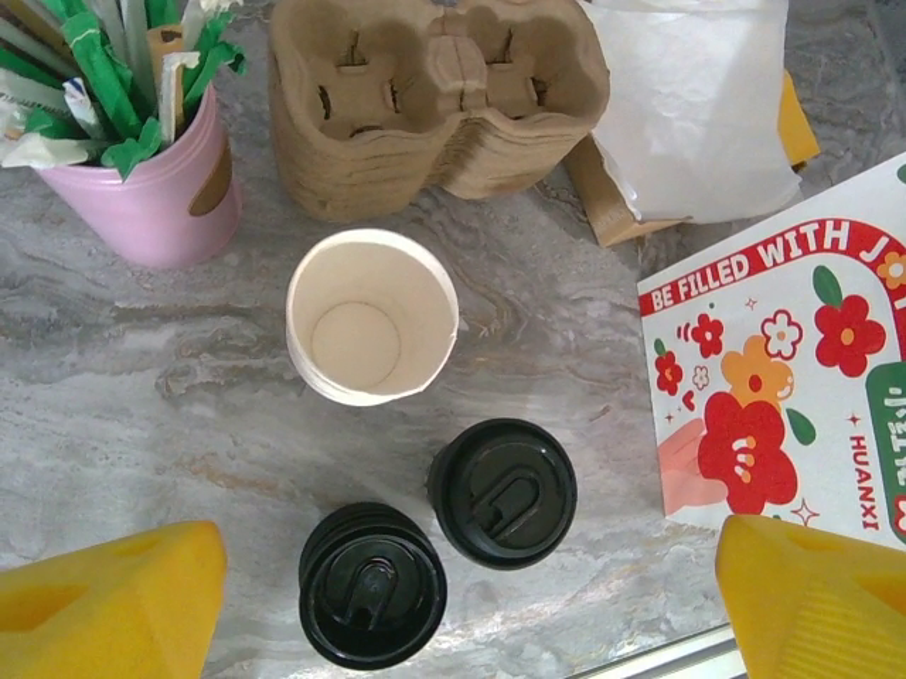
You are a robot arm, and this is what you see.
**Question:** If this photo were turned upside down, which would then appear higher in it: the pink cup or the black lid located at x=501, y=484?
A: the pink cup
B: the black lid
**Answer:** B

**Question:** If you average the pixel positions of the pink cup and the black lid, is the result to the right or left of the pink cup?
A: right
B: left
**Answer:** A

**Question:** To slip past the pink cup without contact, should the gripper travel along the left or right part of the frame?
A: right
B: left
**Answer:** A

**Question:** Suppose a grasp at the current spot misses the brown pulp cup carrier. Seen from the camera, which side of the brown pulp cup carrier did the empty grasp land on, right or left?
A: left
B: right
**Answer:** B

